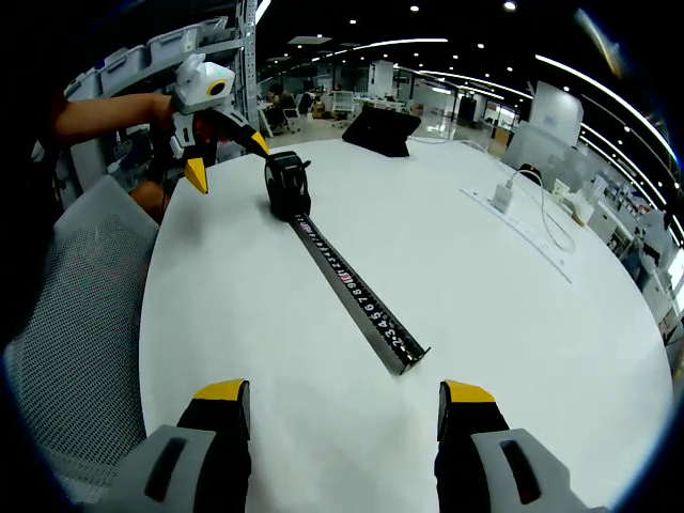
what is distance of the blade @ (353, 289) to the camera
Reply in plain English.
In this image, the depth of the blade @ (353, 289) is roughly 207 mm.
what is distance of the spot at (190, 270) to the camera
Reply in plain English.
In this image, the depth of the spot at (190, 270) is roughly 229 mm.
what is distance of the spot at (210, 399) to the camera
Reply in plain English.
In this image, the depth of the spot at (210, 399) is roughly 70 mm.
